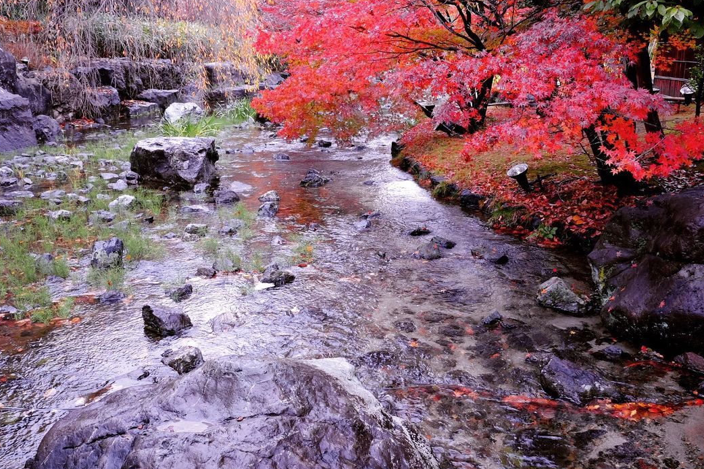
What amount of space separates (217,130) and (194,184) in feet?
20.5

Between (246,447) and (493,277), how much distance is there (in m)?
4.89

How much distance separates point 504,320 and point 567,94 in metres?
2.84

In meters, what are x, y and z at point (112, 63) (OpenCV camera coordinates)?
(-8.75, -6.26, 17.65)

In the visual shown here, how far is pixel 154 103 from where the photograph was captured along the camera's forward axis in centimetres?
1900

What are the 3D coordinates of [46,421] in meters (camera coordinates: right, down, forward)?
(-2.39, 1.46, 3.86)

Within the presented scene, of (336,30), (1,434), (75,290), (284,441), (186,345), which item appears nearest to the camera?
(284,441)

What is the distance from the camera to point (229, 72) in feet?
63.9

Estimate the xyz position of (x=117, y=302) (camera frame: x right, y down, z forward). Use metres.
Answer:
(-2.78, 0.80, 5.82)

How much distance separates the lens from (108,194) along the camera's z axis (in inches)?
388

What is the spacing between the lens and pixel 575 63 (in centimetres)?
598

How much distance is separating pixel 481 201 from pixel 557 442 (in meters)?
6.22

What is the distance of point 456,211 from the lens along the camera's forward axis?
956 cm

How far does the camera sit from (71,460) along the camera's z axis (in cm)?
256

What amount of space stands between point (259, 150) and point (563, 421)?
12.9 metres

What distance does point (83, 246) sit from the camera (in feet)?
23.9

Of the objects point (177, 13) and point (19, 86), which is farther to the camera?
point (19, 86)

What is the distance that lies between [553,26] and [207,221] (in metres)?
6.13

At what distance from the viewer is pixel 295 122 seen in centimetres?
1108

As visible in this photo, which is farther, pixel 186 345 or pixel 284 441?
pixel 186 345

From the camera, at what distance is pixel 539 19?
282 inches

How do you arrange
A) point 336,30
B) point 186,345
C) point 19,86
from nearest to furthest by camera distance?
point 186,345, point 336,30, point 19,86

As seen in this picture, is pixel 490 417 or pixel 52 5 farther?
pixel 52 5
